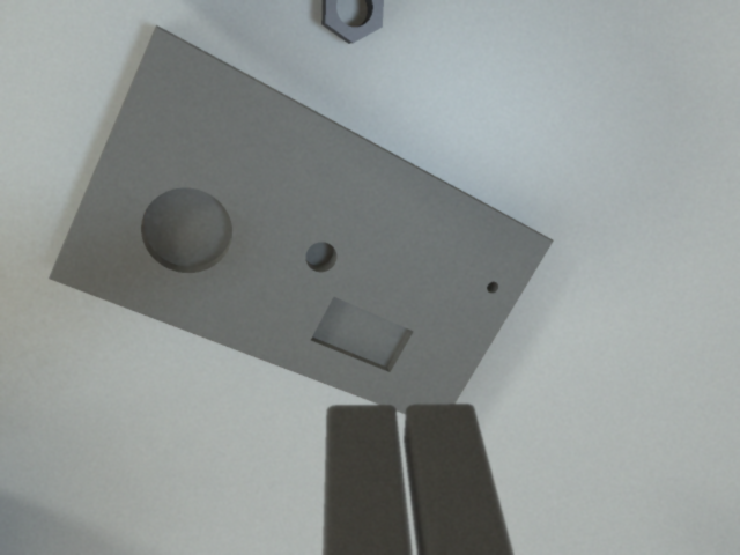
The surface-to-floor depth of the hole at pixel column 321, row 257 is 0.007 meters.
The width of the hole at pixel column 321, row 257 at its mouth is 0.010 meters.
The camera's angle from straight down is 22 degrees.
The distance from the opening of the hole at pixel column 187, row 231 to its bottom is 0.006 meters.
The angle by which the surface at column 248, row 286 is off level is 0 degrees.
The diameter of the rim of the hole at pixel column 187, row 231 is 0.025 meters.
